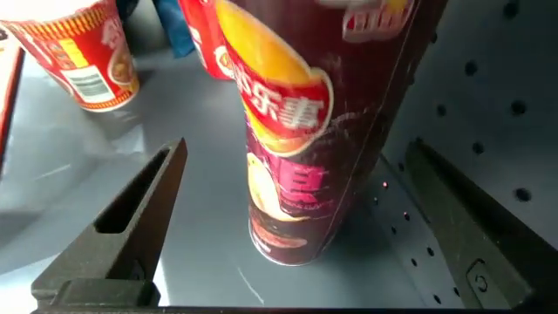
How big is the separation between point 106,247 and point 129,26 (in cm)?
39.2

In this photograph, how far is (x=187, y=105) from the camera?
297 millimetres

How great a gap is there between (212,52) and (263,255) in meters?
0.201

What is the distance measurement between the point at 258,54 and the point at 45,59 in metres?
0.249

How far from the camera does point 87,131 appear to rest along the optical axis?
0.277m

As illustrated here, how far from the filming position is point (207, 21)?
25.9 centimetres

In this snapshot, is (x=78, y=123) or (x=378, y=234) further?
(x=78, y=123)

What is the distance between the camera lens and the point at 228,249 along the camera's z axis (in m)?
0.223

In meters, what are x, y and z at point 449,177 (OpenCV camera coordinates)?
(0.058, 0.007, 0.095)

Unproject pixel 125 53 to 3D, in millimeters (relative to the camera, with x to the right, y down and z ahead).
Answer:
(-144, -97, 268)

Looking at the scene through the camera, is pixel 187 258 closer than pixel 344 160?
No

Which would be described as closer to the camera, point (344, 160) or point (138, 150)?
point (344, 160)

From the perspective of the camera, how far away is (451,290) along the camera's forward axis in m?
0.168

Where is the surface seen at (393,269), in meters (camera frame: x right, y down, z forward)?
(0.084, 0.082, 0.206)

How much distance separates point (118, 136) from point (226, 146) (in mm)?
106

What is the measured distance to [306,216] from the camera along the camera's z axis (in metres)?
0.137

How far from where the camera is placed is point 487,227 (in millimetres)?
78

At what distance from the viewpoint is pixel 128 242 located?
0.074 meters

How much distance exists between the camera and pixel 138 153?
26.7 cm

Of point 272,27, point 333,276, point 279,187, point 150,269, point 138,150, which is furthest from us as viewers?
point 138,150

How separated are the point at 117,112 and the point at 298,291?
0.804ft

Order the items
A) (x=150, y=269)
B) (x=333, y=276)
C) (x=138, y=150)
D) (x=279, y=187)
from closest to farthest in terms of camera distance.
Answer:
1. (x=150, y=269)
2. (x=279, y=187)
3. (x=333, y=276)
4. (x=138, y=150)

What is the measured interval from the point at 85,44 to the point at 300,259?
238mm
